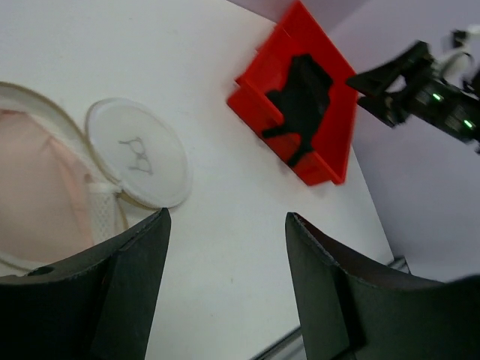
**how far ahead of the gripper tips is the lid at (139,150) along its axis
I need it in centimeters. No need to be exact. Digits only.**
20

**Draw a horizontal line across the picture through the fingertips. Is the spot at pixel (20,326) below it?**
yes

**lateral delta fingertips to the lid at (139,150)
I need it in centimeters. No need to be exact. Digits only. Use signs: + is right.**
-13

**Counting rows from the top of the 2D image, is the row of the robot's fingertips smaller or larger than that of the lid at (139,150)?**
larger

